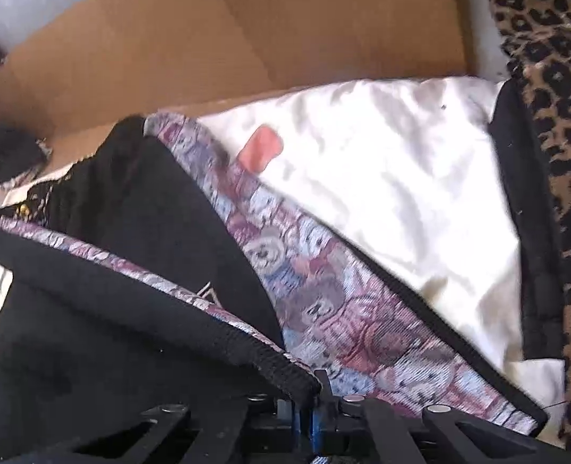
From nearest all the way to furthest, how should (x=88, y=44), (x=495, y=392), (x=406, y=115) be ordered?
(x=495, y=392), (x=406, y=115), (x=88, y=44)

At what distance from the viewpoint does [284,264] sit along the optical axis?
0.278 m

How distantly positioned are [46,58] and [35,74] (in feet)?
0.214

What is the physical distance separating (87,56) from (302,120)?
1.304 ft

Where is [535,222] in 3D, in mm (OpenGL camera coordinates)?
(151, 10, -208)

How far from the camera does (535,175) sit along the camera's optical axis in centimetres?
22.1

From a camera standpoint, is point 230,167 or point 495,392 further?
point 230,167

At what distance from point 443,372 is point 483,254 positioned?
79mm

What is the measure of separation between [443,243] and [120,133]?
0.405 m

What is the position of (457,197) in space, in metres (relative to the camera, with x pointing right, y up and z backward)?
(0.120, 0.027, -0.260)

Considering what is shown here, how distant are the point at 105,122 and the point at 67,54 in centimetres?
15.2

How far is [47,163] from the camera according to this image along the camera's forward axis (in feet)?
2.170

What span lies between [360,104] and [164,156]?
20.7 centimetres

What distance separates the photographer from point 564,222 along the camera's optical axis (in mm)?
170

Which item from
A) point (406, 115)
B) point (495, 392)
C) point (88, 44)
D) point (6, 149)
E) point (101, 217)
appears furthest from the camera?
point (6, 149)

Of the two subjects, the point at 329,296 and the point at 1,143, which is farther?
the point at 1,143

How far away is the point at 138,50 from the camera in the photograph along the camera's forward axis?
1.596 ft

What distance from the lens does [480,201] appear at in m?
0.245

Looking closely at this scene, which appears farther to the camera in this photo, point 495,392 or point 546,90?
point 546,90

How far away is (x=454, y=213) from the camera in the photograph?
0.254 m

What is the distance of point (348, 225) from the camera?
282 mm

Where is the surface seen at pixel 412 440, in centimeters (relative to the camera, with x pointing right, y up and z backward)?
(2.6, -4.2, -6.9)

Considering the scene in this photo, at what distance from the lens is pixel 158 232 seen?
1.138 ft
